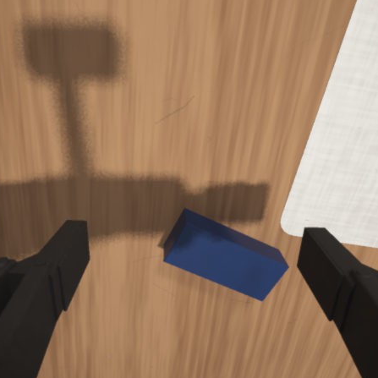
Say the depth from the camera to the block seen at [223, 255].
8.5 in

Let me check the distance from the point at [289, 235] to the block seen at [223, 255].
2.3 in

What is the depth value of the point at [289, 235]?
9.5 in

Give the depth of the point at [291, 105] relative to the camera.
7.9 in

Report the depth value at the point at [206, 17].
7.0 in

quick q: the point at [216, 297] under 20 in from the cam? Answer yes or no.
yes

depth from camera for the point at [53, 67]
7.2 in

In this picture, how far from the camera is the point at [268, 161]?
8.5 in

